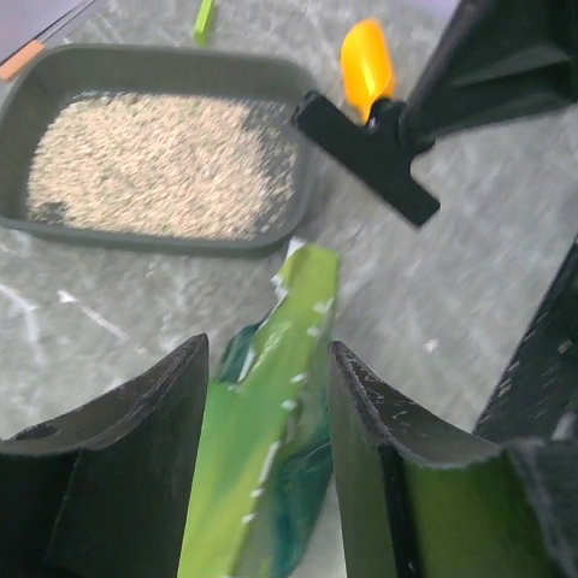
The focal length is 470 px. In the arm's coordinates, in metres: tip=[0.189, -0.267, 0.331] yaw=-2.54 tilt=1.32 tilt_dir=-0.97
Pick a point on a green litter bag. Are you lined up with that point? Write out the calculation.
Green litter bag: at (265, 464)
Where the gripper would land if it went straight down: (275, 419)
Gap right in the image ≈ -0.005 m
Gap up in the image ≈ -0.025 m
Image right, in the arm's axes = (cos(yaw), sin(yaw)) = (cos(-2.54), sin(-2.54)) = (-0.824, -0.566)
Image up, in the arm's axes = (-sin(yaw), cos(yaw)) = (0.566, -0.824)
Move = gap right × image right + gap up × image up = -0.005 × (-0.824, -0.566) + (-0.025) × (0.566, -0.824) = (-0.010, 0.023) m
Goal = tip + move = (0.189, -0.267) + (-0.010, 0.023) = (0.179, -0.244) m
Distance to move = √((-0.010)² + 0.023²) = 0.025 m
Lined up (within 0.02 m)? 0.025 ≥ 0.02, so no
